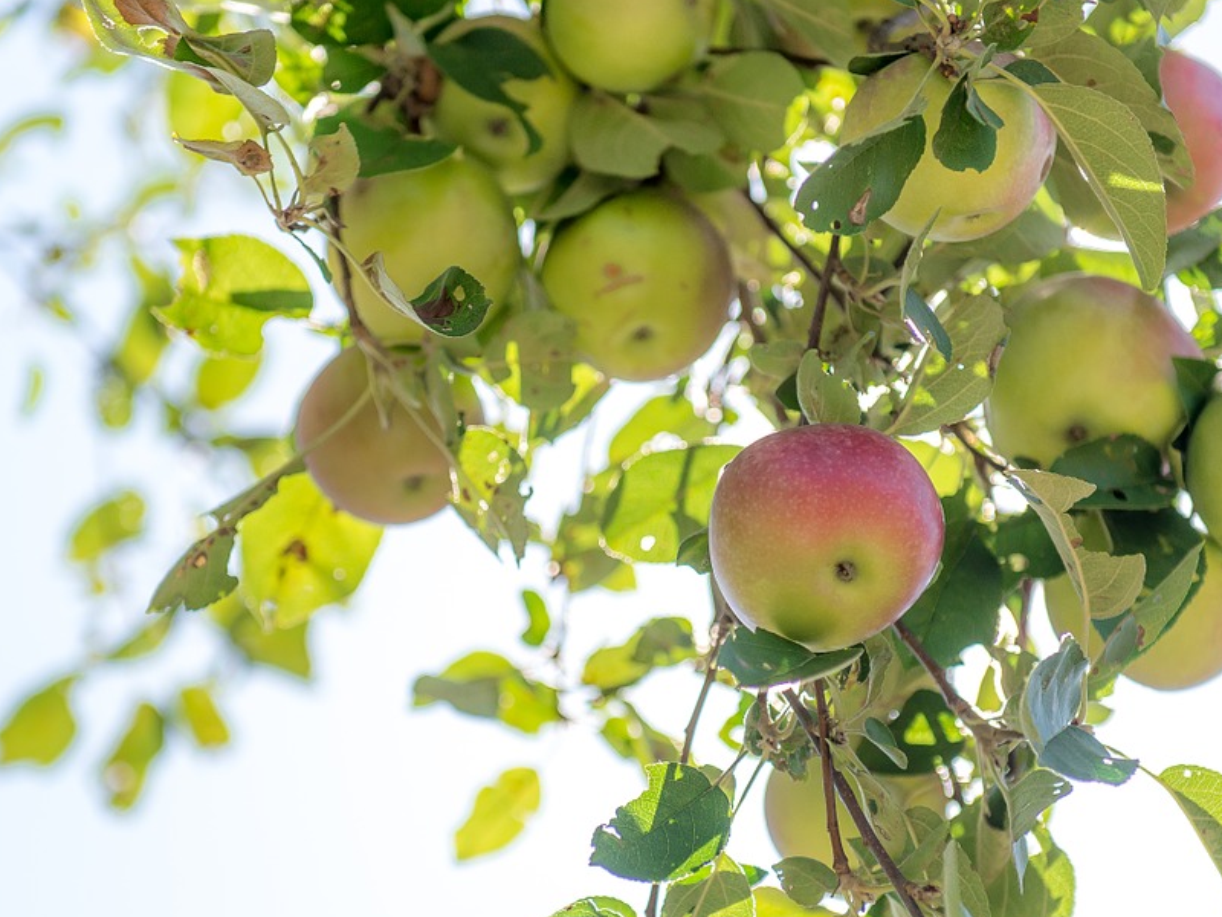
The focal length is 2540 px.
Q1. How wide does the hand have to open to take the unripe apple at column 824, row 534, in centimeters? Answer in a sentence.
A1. The width across the unripe apple at column 824, row 534 works out to 7 centimeters.

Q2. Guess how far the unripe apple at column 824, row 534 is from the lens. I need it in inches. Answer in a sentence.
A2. The camera is separated from the unripe apple at column 824, row 534 by 28 inches.

